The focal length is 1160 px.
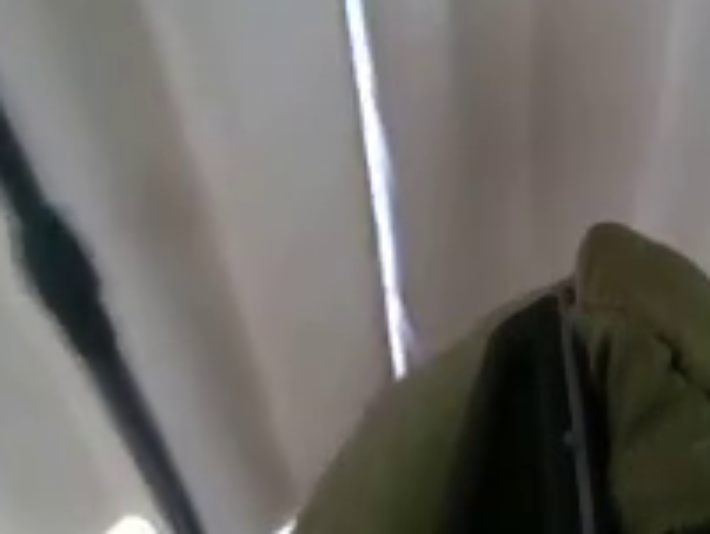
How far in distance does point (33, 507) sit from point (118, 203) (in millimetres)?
540

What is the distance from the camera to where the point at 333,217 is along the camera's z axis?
0.883 metres

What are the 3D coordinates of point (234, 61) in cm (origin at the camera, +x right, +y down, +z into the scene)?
(-7.4, -13.0, 76.9)

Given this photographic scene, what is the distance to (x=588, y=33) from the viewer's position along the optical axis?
2.524 feet

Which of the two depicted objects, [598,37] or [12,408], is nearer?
[598,37]

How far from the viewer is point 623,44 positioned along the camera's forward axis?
2.528 feet

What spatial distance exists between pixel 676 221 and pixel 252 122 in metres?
0.352

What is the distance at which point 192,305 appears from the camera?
961 millimetres

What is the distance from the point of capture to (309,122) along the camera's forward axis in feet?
2.636

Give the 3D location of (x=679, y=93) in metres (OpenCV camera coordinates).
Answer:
(0.233, -0.124, 0.808)

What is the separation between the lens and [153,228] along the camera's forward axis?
0.877m

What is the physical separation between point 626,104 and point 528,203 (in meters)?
0.129

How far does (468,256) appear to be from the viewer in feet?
3.099

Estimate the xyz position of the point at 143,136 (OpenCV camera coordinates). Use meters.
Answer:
(-0.139, -0.086, 0.806)

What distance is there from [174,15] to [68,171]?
0.136 metres

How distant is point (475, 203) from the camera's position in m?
0.896

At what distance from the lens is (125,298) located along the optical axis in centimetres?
92.3

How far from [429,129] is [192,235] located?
0.208 metres

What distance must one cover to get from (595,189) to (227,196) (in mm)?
280
